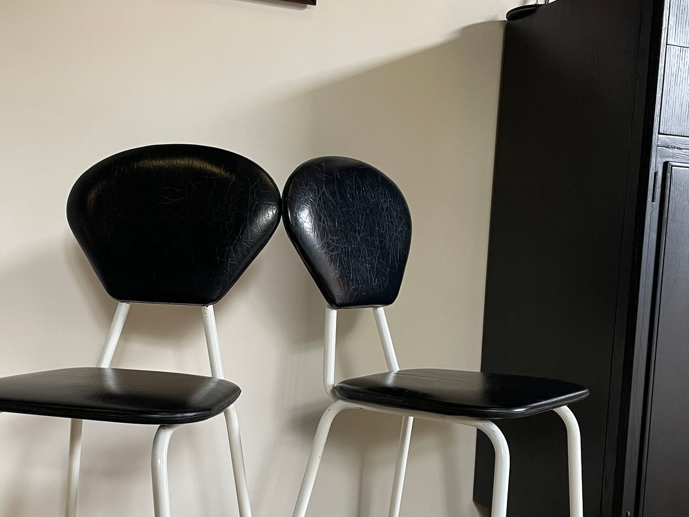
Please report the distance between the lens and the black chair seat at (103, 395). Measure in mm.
1216
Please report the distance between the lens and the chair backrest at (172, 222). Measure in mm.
1491
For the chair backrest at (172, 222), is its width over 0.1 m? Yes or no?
Yes
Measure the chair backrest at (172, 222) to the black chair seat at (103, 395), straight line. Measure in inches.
14.6
